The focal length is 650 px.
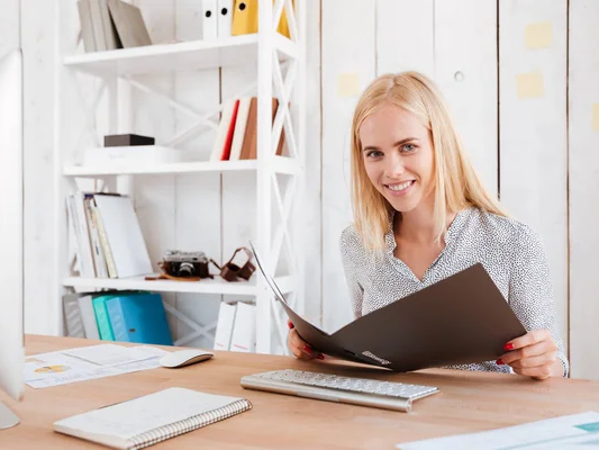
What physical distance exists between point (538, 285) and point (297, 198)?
1.15 meters

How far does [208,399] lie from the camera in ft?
3.02

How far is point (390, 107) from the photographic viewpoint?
4.91 ft

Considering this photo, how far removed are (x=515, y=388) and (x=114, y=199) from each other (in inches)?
73.9

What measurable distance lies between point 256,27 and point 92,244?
1010 mm

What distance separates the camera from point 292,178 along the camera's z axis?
2.39 meters

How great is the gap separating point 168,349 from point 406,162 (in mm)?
669

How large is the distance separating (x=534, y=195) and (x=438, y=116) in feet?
2.51

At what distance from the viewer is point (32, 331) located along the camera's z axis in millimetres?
2882

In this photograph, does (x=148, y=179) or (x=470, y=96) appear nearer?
(x=470, y=96)

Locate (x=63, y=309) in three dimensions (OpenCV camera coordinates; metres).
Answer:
(-0.89, 0.32, 2.47)

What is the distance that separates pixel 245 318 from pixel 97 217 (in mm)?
703

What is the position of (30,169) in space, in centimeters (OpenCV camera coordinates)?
(-116, -24, 283)

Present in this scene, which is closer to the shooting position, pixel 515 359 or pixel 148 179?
pixel 515 359

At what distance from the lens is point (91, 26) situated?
2.49m

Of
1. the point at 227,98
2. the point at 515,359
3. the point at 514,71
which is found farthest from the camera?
the point at 227,98

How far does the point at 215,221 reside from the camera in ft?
8.50

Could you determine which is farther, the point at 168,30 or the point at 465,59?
the point at 168,30

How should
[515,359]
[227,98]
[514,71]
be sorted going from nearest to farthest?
[515,359]
[514,71]
[227,98]

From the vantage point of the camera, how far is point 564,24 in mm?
2071

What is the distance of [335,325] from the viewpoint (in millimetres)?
2402

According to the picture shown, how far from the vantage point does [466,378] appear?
3.51ft

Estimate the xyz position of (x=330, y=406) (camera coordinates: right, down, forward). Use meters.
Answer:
(0.04, 0.25, 0.92)
